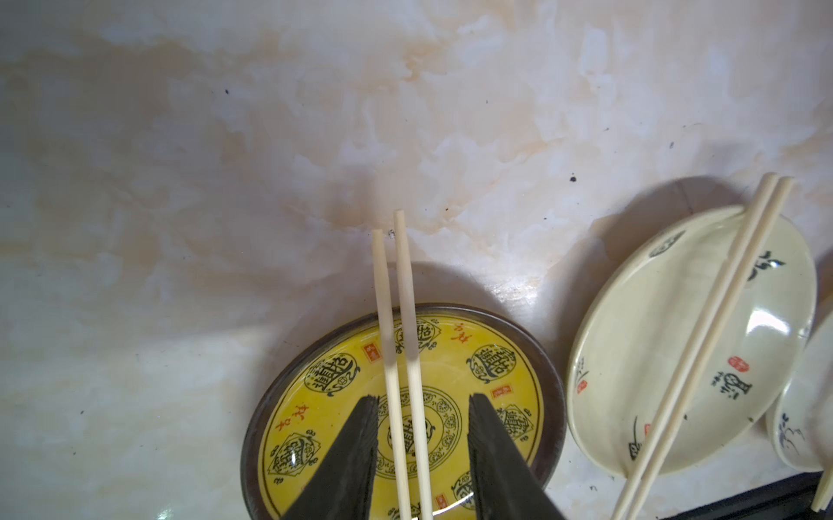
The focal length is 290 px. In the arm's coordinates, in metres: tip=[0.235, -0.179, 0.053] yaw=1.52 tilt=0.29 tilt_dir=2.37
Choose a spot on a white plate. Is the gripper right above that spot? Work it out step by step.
White plate: pixel (643, 313)
Where the gripper would land: (407, 363)
Offset right in the picture ≈ 0.132 m
Offset up in the picture ≈ 0.001 m
Picture right, in the arm's axes = (cos(yaw), sin(yaw)) = (cos(1.52), sin(1.52)) = (0.051, 0.999)
Picture up, in the arm's axes = (-sin(yaw), cos(yaw)) = (-0.999, 0.051)
Move = offset right * picture right + offset up * picture up = 0.132 * (0.051, 0.999) + 0.001 * (-0.999, 0.051) = (0.006, 0.132) m
Goal = tip + move = (0.235, -0.179) + (0.006, 0.132) = (0.241, -0.047) m
Length of the move = sqrt(0.006^2 + 0.132^2) = 0.132 m
Lined up (within 0.02 m)? 0.132 >= 0.02, so no
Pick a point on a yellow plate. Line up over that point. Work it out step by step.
Yellow plate: pixel (481, 354)
Where the gripper would land: (407, 363)
Offset right in the picture ≈ 0.040 m
Offset up in the picture ≈ -0.010 m (measured in the arm's xy plane; from this camera angle, the point appears above the landing spot)
Picture right, in the arm's axes = (cos(yaw), sin(yaw)) = (cos(1.52), sin(1.52)) = (0.051, 0.999)
Picture up, in the arm's axes = (-sin(yaw), cos(yaw)) = (-0.999, 0.051)
Move = offset right * picture right + offset up * picture up = 0.040 * (0.051, 0.999) + (-0.010) * (-0.999, 0.051) = (0.012, 0.039) m
Goal = tip + move = (0.235, -0.179) + (0.012, 0.039) = (0.247, -0.140) m
Length of the move = sqrt(0.012^2 + 0.039^2) = 0.041 m
Lined up to begin with (within 0.02 m)? 0.041 >= 0.02, so no
